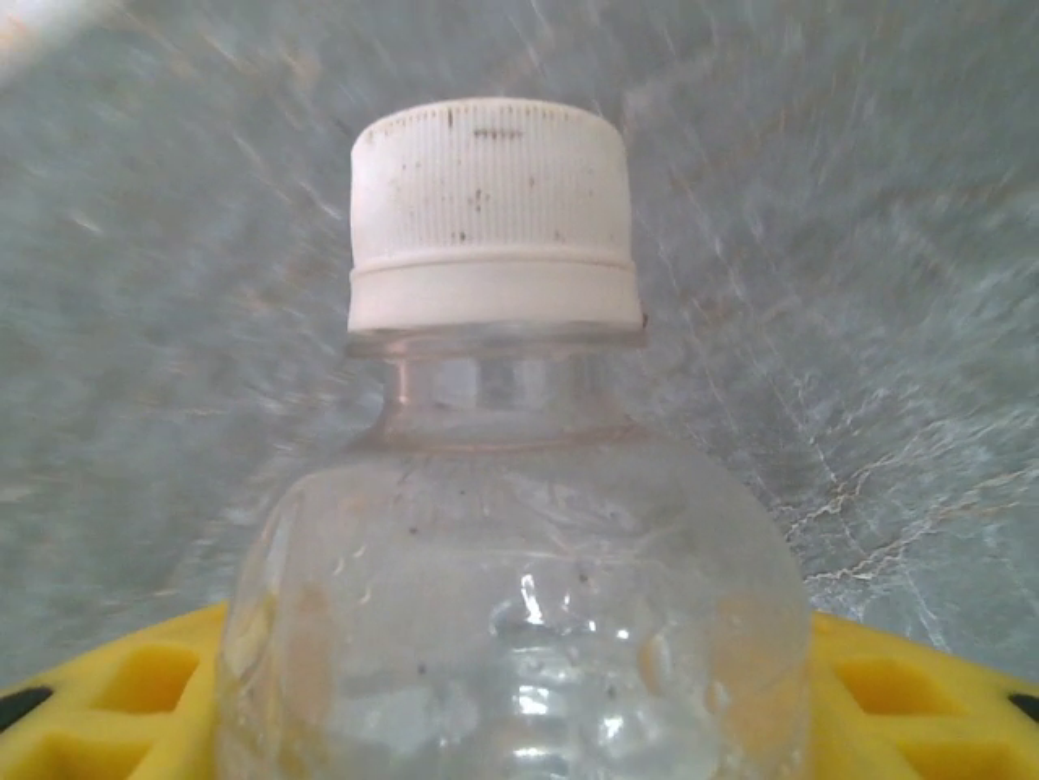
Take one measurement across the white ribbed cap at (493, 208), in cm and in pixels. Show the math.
Actual span ≈ 2.6 cm
Edge pixels: (493, 99), (495, 320)
Apparent span = sqrt((495 - 493)^2 + (320 - 99)^2) = 221 px
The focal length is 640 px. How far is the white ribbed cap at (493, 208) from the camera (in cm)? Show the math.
Depth = focal length * actual span / apparent span = 640 * 2.6 / 221 = 7.5 cm
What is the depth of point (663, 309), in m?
0.196
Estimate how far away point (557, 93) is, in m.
0.212
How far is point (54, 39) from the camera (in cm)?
31.6
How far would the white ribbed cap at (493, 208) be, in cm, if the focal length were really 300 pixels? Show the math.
Depth = focal length * actual span / apparent span = 300 * 2.6 / 221 = 3.5 cm
